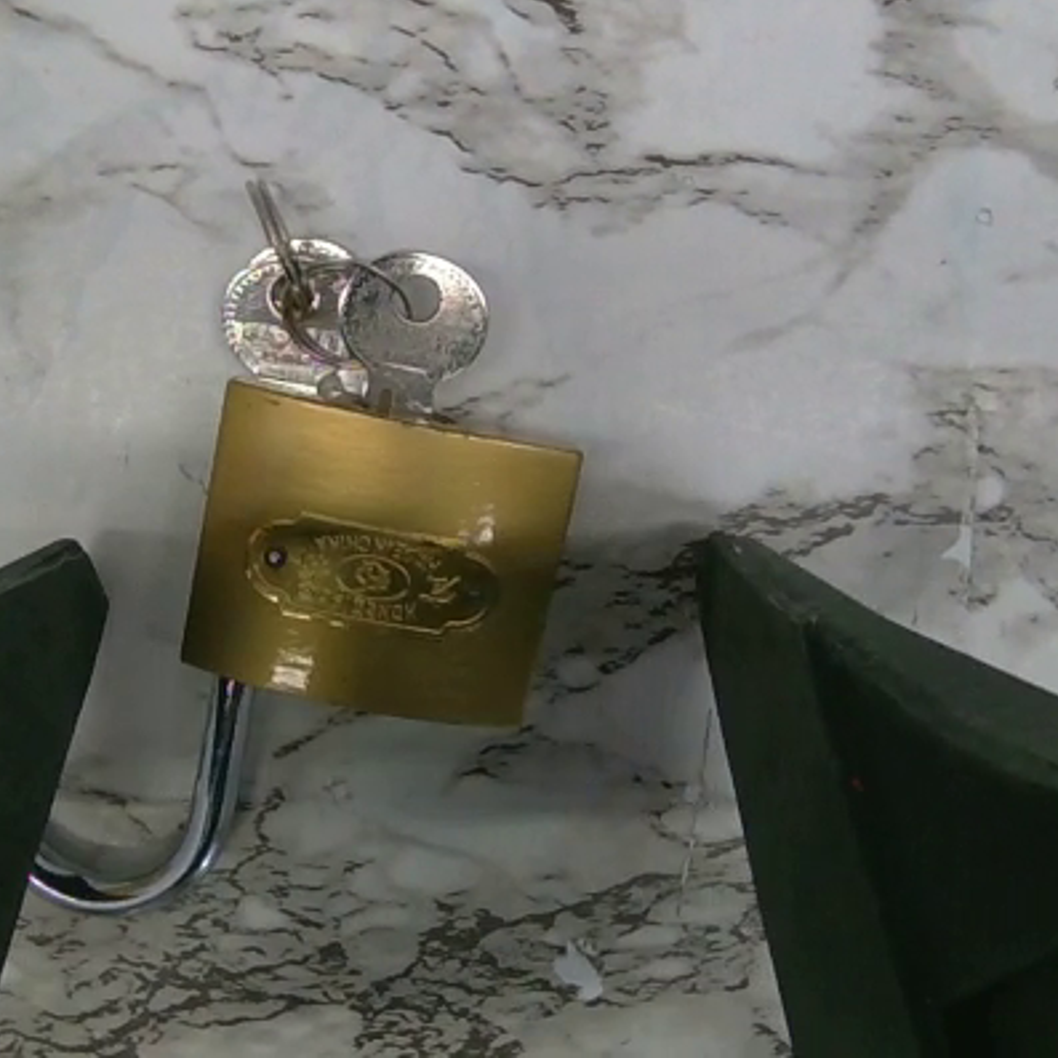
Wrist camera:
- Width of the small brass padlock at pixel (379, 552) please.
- 0.047 m
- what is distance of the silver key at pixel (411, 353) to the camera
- 0.147 m
